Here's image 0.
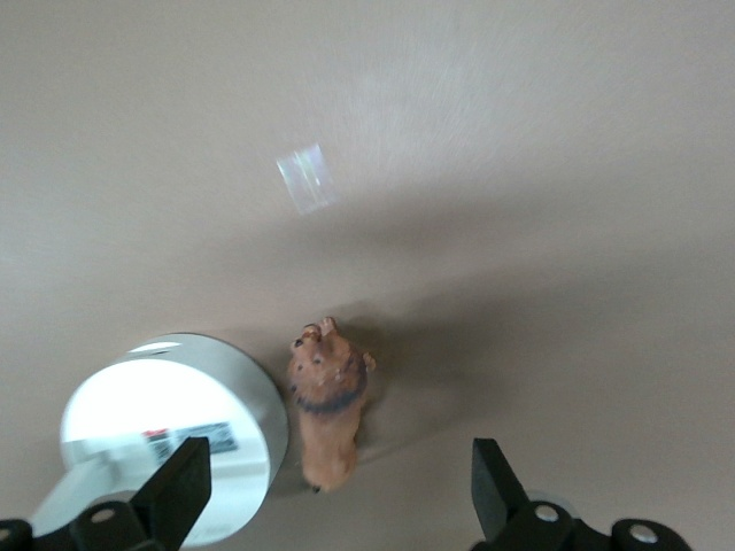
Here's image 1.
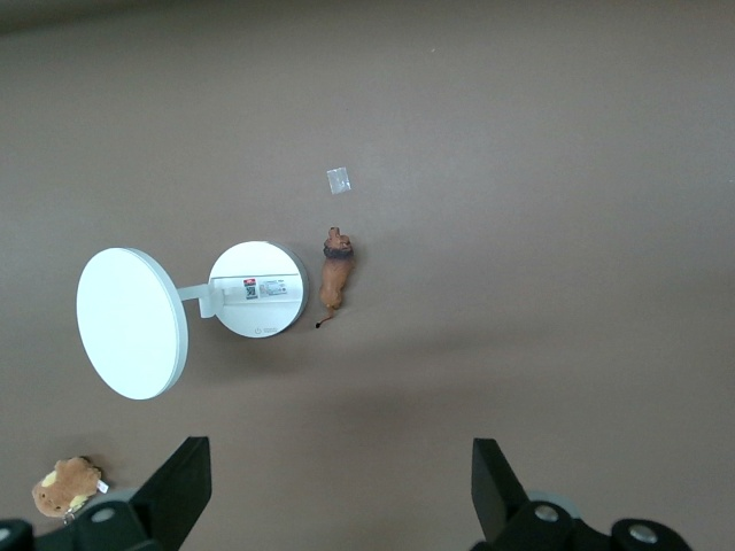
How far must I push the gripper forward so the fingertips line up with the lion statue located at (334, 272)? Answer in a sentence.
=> Along the gripper's pointing direction, the lion statue located at (334, 272) lies ahead of the fingertips by 34.5 cm.
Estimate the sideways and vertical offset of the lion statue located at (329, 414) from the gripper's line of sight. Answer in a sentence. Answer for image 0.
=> Centering the claw on the lion statue located at (329, 414) means moving it 0.7 cm to the left and 0.3 cm up.
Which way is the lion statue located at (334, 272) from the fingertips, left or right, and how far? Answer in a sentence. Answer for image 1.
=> In the left-right direction, the lion statue located at (334, 272) is displaced from the claw by 3.1 cm to the left.
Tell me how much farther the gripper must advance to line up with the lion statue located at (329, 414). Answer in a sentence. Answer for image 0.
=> Depth-wise, along the approach, the lion statue located at (329, 414) lies in front of the fingers by 2.4 cm.
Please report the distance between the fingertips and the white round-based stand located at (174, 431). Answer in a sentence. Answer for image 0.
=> The distance separating the white round-based stand located at (174, 431) from the fingertips is 12.8 cm.
